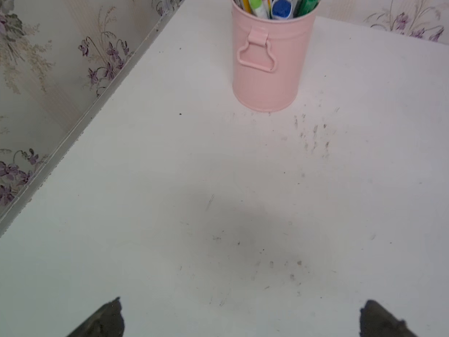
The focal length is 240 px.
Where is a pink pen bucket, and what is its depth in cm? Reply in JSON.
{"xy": [270, 44], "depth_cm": 24.7}
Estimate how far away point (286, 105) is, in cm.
33.0
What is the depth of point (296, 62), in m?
0.279
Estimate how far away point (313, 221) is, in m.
0.260
